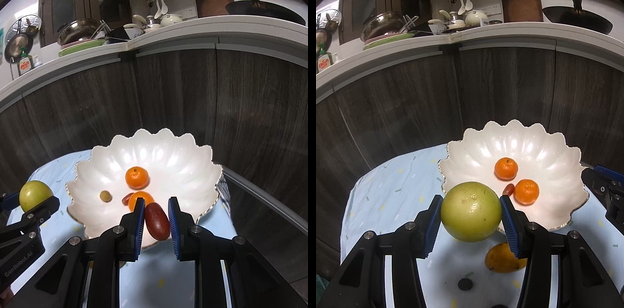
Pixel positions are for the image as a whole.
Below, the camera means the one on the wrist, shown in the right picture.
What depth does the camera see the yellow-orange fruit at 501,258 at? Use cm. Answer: 15.2 centimetres.
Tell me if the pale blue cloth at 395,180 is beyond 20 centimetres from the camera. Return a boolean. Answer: True
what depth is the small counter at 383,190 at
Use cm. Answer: 30.4 centimetres.
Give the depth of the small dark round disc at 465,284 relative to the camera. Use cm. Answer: 14.3 centimetres.
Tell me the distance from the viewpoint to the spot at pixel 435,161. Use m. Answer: 0.369 metres.
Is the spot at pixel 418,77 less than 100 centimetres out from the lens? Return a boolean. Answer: True
